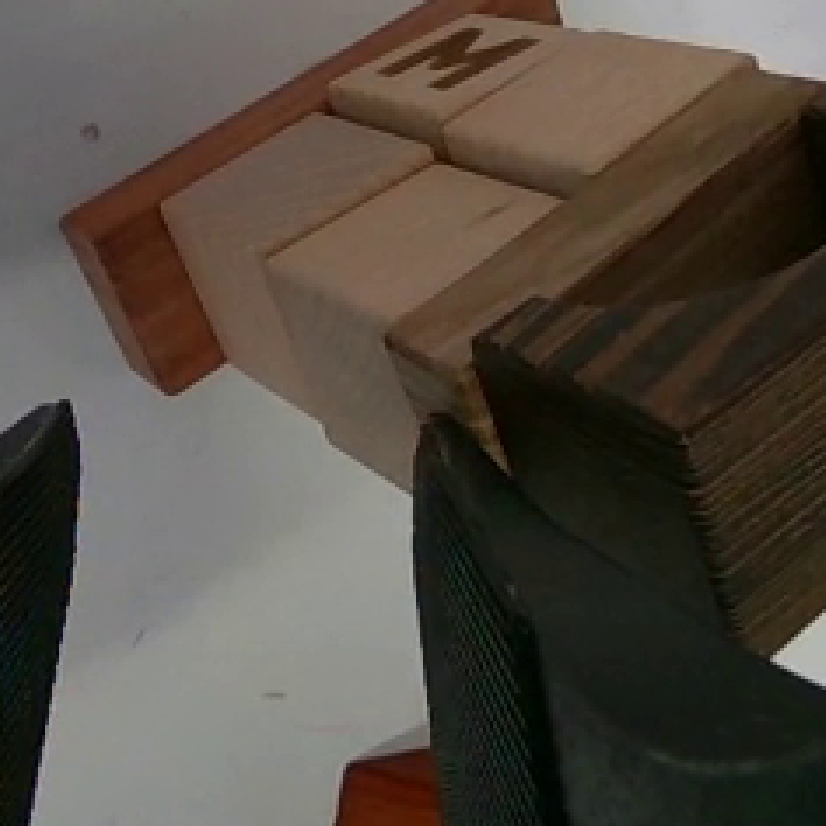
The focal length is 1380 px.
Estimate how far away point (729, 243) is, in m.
0.150
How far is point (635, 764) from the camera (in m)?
0.057
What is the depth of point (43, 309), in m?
0.209
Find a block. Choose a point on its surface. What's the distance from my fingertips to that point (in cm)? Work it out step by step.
Where the fingertips would meet: pixel (238, 430), depth ≈ 14.9 cm
Block: pixel (316, 169), depth ≈ 18.9 cm
Forward = object depth - fingertip depth = 18.9 - 14.9 = 4.0 cm
Right of the fingertips ≈ 0.9 cm
Down from the fingertips ≈ -3.1 cm
Distance = √(forward² + right² + down²) = √(4.0² + 0.9² + (-3.1)²) = 5.1 cm
